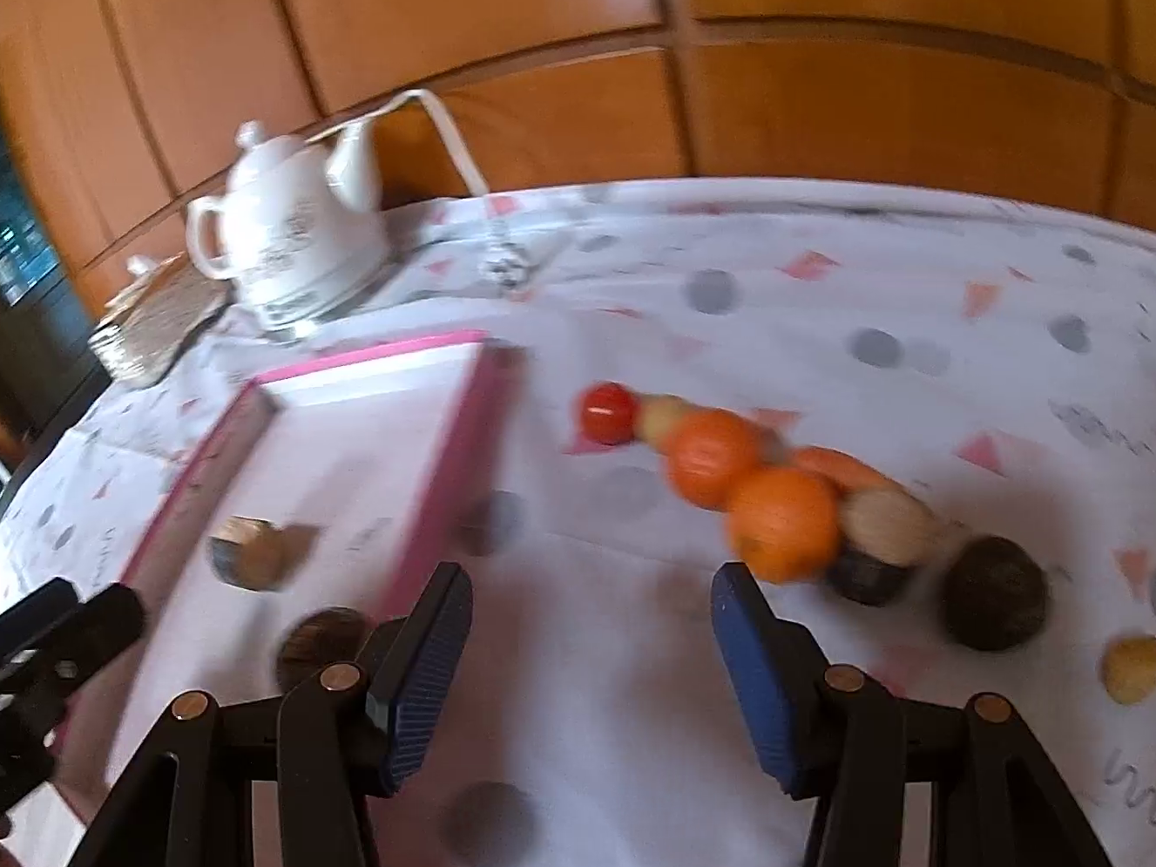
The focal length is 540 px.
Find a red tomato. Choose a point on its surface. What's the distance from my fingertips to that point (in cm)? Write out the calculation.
Where the fingertips would meet: at (594, 576), depth ≈ 12.9 cm
Red tomato: at (608, 413), depth ≈ 23.3 cm
Ahead = object depth - fingertip depth = 23.3 - 12.9 = 10.4 cm
Right of the fingertips ≈ 0.7 cm
Down from the fingertips ≈ -4.3 cm
Distance = √(ahead² + right² + down²) = √(10.4² + 0.7² + (-4.3)²) = 11.3 cm
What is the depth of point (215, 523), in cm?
25.8
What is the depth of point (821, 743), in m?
0.06
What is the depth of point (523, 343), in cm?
30.2
